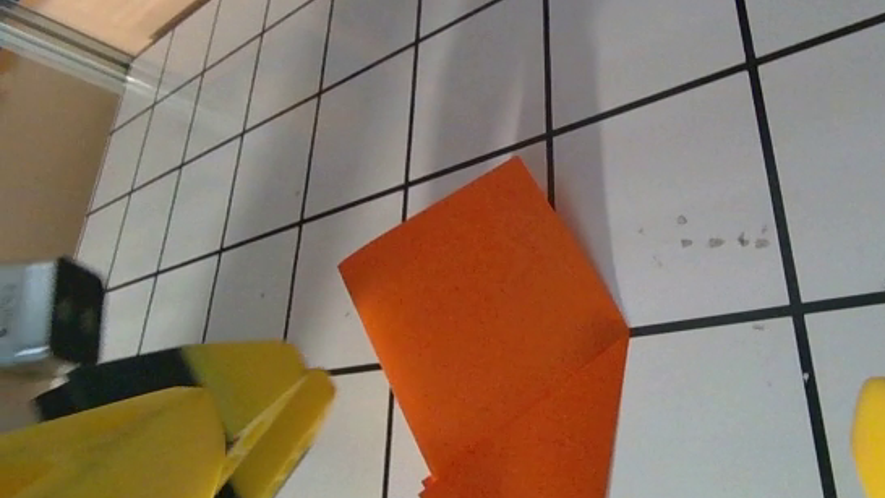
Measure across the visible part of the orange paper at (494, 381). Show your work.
Actual size ≈ 9.9 cm
Edges: (404, 414), (628, 333)
Size in the image = √((628 - 404)² + (414 - 333)²) = 238 px
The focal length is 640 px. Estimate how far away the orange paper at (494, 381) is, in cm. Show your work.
Distance = focal length · actual size / size in the image = 640 · 9.9 / 238 = 26.6 cm
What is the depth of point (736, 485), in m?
0.211
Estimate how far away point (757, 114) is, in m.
0.250
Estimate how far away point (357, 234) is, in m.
0.381
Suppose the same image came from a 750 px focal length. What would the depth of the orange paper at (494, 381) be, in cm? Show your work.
Distance = focal length · actual size / size in the image = 750 · 9.9 / 238 = 31.2 cm
